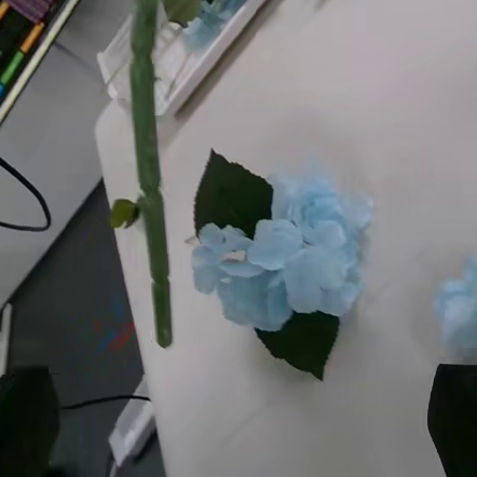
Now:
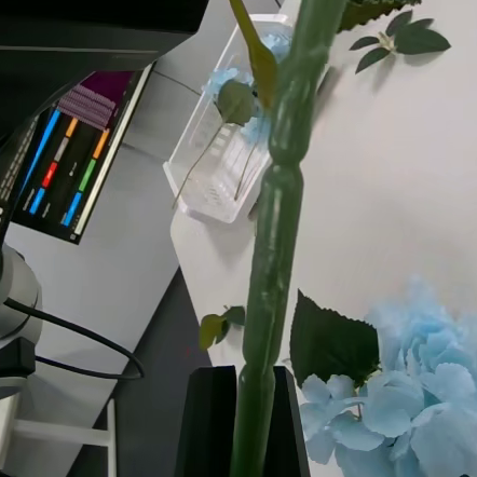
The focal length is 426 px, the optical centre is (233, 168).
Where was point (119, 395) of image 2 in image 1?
[18, 299]
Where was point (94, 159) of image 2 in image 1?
[22, 52]
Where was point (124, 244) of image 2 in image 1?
[43, 151]
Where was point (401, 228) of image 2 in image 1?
[314, 128]
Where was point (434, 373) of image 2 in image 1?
[314, 228]
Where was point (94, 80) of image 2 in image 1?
out of view
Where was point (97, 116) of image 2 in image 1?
[31, 6]
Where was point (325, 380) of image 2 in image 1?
[221, 227]
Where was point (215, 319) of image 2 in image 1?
[127, 205]
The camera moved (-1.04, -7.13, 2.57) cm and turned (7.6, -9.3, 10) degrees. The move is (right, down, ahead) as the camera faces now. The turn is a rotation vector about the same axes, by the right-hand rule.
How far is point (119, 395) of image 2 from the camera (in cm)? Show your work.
In image 1: (18, 299)
Lens distortion: small
Corrected for the turn = (18, 299) rotated by (-7.6, 9.3, -10) degrees = (119, 383)
Shift in y = 383 - 395 = -12 px
Pixels from centre = 383 - 168 = 215 px
Depth = (focal length × move down - pixels from centre × move ahead) / shift = (426 × (-7.13) - 215 × 2.57) / (-12) = (-3037.38 - 552.55) / (-12) = -3589.93 / (-12) = 299.2 cm
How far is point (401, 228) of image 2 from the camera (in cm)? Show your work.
In image 1: (314, 128)
Lens distortion: small
Corrected for the turn = (314, 128) rotated by (-7.6, 9.3, -10) degrees = (384, 164)
Shift in y = 164 - 228 = -64 px
Pixels from centre = 164 - 168 = -4 px
Depth = (focal length × move down - pixels from centre × move ahead) / shift = (426 × (-7.13) - (-4) × 2.57) / (-64) = (-3037.38 - (-10.28)) / (-64) = -3027.1 / (-64) = 47.3 cm
